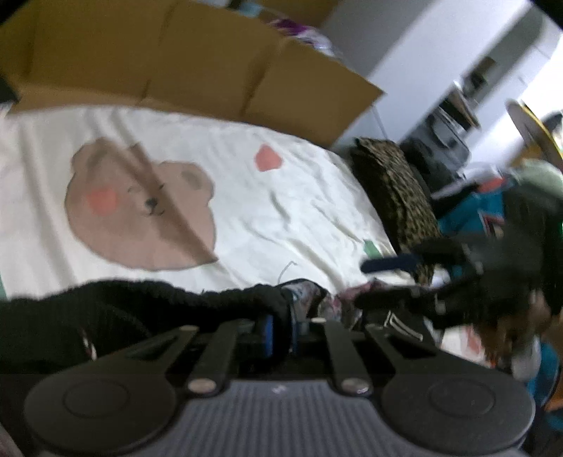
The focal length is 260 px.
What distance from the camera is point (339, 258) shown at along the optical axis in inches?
15.30

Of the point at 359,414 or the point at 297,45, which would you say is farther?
the point at 297,45

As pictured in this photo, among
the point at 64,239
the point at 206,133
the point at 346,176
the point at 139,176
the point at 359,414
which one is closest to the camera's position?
the point at 359,414

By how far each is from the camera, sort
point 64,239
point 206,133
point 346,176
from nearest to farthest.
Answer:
point 64,239, point 206,133, point 346,176

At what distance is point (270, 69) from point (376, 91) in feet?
0.74

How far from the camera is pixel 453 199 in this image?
604 mm

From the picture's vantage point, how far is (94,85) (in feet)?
1.08

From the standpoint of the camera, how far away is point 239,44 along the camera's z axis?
1.239 ft

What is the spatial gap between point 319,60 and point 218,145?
251 millimetres

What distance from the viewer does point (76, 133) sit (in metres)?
0.26

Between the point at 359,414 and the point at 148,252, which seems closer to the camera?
the point at 359,414

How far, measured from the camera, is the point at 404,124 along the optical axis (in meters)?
0.60

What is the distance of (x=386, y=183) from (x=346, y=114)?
17.7 centimetres

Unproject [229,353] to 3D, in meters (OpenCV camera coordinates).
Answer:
(-0.016, 0.031, 0.072)

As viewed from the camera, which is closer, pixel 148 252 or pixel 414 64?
pixel 148 252

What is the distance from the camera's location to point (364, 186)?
21.53 inches

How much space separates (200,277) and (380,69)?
1.832 ft

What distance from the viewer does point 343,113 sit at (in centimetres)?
50.1

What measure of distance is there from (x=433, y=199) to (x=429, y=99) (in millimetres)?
296

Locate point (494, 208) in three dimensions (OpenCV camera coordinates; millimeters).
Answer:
(542, -101, 488)

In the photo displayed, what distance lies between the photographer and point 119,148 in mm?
282

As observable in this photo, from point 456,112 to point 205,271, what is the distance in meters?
1.07

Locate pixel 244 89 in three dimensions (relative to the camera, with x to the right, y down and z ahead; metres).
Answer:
(-0.079, -0.340, 0.474)
